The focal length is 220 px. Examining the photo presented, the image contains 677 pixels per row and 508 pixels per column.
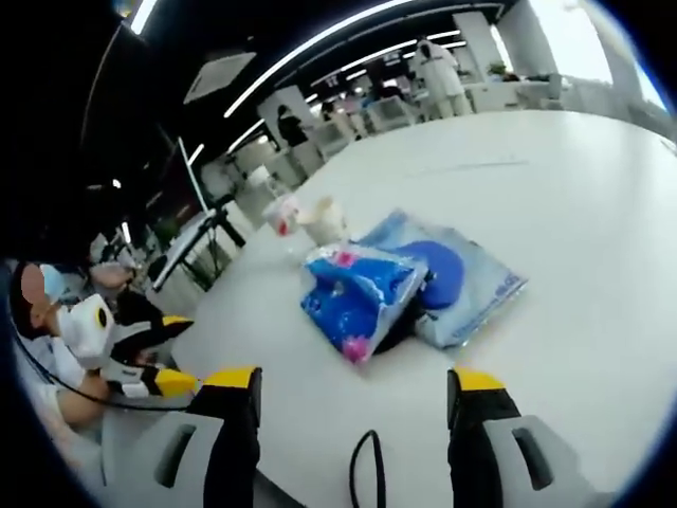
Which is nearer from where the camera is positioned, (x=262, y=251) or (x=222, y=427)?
(x=222, y=427)

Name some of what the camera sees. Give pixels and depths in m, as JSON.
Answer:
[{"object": "flat packet", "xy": [465, 286], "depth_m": 0.202}, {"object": "bottle", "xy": [282, 217], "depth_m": 0.325}, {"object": "blue bag", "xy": [360, 294], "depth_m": 0.206}]

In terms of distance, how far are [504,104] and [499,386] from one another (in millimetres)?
3439

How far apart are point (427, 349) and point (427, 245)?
130 mm

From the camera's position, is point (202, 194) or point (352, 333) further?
point (202, 194)

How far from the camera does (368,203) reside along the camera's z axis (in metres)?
0.45

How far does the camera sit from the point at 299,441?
0.528 ft

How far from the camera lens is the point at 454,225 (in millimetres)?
283

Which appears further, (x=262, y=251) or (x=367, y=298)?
(x=262, y=251)

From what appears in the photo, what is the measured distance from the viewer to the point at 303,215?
339mm

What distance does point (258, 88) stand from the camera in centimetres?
317.2

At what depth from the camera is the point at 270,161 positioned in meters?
3.71

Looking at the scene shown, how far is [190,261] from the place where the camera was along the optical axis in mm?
1388

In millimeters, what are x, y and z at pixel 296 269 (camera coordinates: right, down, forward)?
(-92, 10, 385)

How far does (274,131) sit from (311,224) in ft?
15.08

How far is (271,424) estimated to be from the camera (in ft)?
0.60

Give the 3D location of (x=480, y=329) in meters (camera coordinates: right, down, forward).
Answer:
(0.118, 0.059, 0.170)
